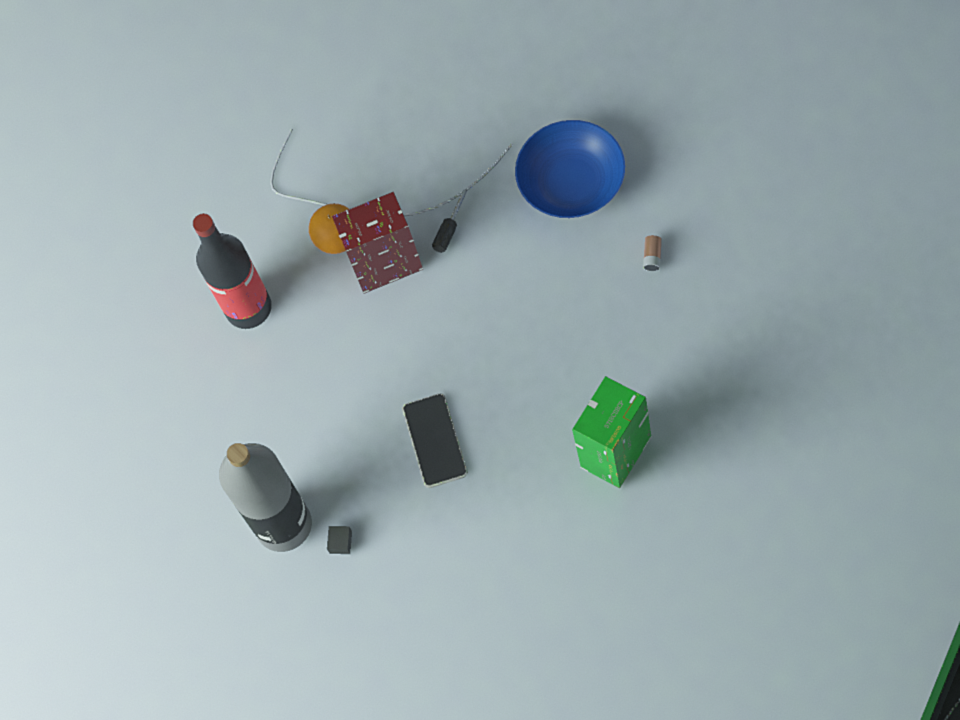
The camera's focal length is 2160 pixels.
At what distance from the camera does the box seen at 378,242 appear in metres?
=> 3.25 m.
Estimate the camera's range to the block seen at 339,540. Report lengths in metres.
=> 3.20 m.
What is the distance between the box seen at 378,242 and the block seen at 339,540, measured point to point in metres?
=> 0.45 m.
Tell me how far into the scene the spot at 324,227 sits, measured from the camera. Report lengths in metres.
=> 3.35 m.
